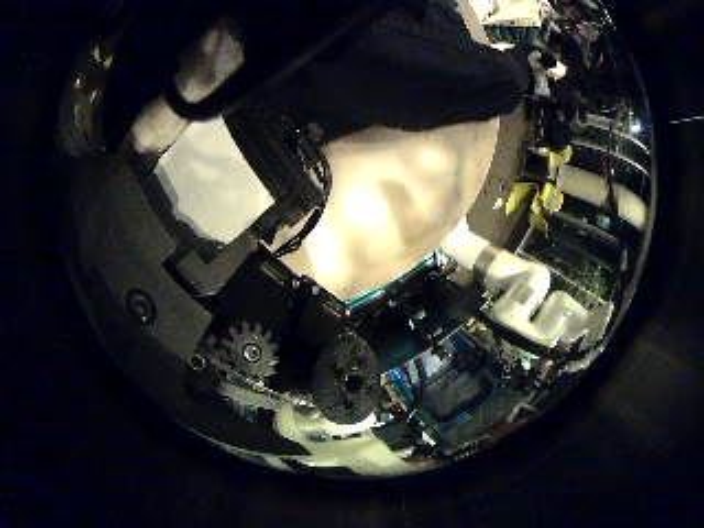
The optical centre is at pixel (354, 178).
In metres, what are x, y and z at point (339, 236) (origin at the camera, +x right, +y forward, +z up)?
(-0.023, 0.252, -0.091)

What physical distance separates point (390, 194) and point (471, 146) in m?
0.225

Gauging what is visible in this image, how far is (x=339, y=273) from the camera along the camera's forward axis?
270mm

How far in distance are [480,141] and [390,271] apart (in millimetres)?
351

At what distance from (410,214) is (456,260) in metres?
0.261

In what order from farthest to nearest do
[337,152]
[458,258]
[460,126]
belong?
1. [458,258]
2. [460,126]
3. [337,152]

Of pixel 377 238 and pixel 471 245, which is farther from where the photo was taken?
pixel 471 245

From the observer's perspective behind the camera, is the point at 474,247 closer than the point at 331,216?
No

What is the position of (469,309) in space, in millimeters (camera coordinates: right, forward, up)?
(296, 296, -338)

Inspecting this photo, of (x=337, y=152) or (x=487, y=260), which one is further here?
(x=487, y=260)

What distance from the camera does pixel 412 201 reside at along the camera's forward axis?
0.935 feet

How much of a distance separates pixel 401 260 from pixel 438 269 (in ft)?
0.840

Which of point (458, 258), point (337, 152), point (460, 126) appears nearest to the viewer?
point (337, 152)

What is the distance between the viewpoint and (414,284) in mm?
447

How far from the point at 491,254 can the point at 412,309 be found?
242 millimetres

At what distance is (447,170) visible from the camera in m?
0.300

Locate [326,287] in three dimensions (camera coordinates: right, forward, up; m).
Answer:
(-0.051, 0.268, -0.199)

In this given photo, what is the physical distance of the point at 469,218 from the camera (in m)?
1.600

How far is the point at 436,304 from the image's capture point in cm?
36.8

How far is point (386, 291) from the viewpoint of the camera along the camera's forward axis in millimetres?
408

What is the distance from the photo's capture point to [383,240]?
28.4cm

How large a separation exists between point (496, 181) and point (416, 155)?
2.134m

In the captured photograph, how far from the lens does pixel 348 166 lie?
231 mm
